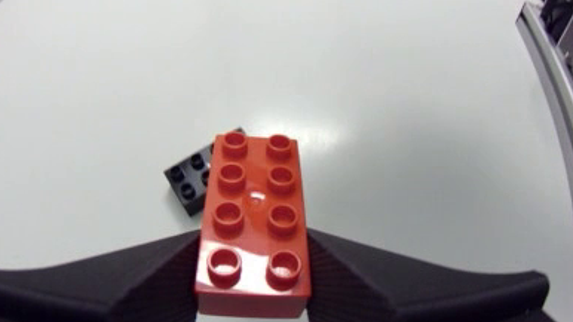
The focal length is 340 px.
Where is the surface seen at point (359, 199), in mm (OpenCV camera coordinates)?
(51, 27, 230)

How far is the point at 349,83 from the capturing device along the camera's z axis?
0.936 ft

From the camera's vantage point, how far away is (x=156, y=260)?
6.4 centimetres

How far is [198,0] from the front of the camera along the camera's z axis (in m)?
0.355

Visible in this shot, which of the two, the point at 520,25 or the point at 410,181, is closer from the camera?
the point at 410,181

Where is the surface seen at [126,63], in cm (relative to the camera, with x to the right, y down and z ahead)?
(-15.8, -9.8, 30.1)

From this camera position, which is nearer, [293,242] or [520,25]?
[293,242]

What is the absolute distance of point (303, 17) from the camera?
0.335 m

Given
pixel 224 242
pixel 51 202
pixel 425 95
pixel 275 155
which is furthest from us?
pixel 425 95

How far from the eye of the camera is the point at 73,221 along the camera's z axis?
0.214 m

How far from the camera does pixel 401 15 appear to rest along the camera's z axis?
344mm

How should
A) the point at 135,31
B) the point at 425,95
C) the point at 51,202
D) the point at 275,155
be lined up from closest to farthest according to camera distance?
1. the point at 275,155
2. the point at 51,202
3. the point at 425,95
4. the point at 135,31

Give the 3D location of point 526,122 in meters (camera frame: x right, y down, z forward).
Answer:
(0.238, -0.034, 0.270)

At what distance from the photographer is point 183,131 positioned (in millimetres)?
257

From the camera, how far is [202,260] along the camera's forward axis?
0.286ft

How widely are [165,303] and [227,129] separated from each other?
0.206m

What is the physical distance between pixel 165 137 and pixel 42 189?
118 mm

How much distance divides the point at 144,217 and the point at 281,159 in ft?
0.481

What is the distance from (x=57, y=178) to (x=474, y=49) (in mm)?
432

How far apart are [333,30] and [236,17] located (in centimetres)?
10.4

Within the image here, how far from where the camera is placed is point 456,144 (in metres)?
0.255

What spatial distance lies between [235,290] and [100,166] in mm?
208

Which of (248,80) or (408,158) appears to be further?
(248,80)
